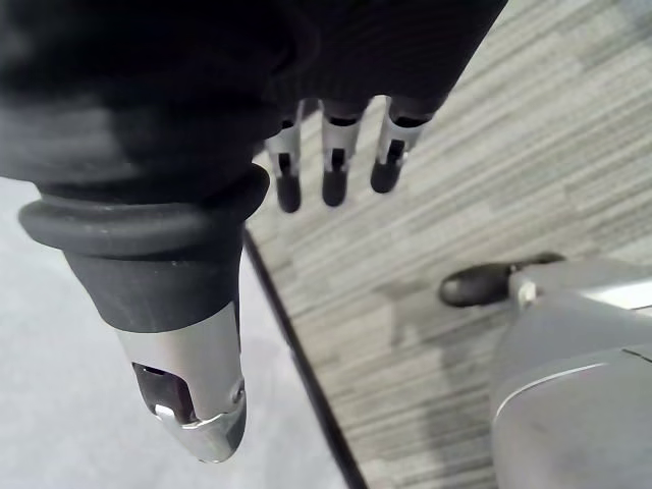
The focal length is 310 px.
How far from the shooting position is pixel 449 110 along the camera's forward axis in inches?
22.08

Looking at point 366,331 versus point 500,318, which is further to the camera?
point 366,331

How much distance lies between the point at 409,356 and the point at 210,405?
55.5cm

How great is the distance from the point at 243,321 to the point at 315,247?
216 mm

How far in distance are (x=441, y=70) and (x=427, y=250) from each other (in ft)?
1.677

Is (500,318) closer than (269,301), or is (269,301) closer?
(500,318)

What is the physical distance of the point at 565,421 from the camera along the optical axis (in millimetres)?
148

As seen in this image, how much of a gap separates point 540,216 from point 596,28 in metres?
0.318

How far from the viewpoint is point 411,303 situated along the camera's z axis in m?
0.570

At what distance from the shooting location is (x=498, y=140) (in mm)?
525

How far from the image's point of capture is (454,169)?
21.67 inches

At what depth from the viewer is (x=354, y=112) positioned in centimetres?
12.1

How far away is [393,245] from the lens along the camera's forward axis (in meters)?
0.589

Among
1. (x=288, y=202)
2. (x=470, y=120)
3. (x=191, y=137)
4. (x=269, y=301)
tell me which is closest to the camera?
(x=191, y=137)

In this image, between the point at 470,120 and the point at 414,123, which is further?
the point at 470,120

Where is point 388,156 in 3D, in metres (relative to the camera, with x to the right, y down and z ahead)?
(0.037, -0.052, 0.159)

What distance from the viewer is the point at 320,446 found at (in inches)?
22.05

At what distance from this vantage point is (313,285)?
65.5 cm

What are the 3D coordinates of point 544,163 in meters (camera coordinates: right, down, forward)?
(0.370, -0.152, 0.494)

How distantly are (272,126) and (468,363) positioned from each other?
0.575m

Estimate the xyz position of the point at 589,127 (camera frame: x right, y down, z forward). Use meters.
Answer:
(0.427, -0.203, 0.472)

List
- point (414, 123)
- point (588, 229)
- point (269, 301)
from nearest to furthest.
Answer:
point (414, 123), point (588, 229), point (269, 301)

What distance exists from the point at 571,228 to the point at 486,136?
204 mm
